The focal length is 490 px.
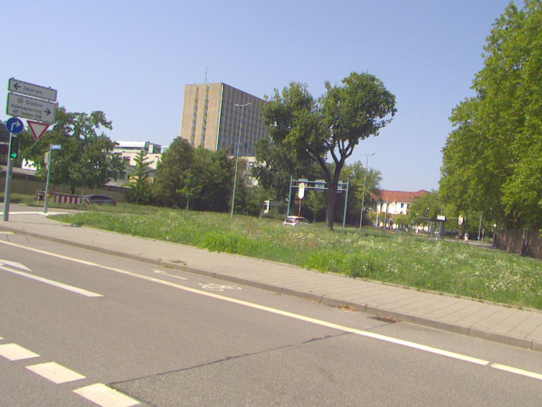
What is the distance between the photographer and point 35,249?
13405 mm

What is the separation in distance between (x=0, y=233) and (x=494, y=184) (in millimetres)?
40472

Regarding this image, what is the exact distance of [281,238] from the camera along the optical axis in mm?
19580

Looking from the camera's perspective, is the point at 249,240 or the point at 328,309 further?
the point at 249,240

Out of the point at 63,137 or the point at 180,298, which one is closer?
the point at 180,298

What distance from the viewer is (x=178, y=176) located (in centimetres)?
7708

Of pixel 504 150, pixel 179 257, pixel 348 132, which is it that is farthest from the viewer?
pixel 504 150

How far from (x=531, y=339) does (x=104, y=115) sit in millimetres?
66625

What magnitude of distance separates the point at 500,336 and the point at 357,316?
2.42 metres

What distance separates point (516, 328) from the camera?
8.08 metres

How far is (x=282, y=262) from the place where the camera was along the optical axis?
1430cm

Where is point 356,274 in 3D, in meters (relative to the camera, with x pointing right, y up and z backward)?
(2.26, -1.79, -12.63)

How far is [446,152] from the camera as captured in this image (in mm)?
43788

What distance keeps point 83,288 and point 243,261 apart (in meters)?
5.96

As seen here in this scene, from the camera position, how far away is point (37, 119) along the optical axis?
20.5 meters

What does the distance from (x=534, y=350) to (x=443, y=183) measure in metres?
51.4

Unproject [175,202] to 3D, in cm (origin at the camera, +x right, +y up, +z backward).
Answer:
(-1477, 13, -7985)

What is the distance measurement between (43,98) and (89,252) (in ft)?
30.3

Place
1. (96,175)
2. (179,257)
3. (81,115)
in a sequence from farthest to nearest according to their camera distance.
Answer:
1. (81,115)
2. (96,175)
3. (179,257)

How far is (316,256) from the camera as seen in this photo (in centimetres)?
1376

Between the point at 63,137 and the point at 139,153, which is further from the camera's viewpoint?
the point at 139,153

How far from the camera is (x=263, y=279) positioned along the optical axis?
442 inches

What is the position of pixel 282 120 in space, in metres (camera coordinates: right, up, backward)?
(0.84, 5.17, -32.46)
